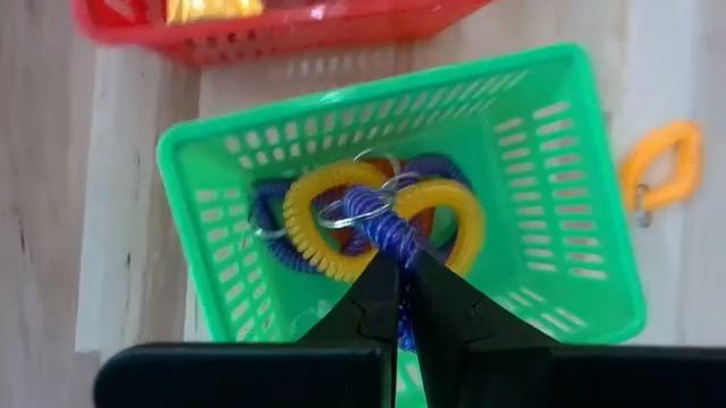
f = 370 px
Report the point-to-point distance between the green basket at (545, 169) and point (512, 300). My estimate is 6.4 centimeters.
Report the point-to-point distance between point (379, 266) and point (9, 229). My estimate is 16.4 centimeters.
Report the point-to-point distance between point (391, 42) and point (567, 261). My estimate is 13.1 centimeters.
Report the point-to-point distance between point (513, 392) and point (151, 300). My estimate is 16.5 centimeters.
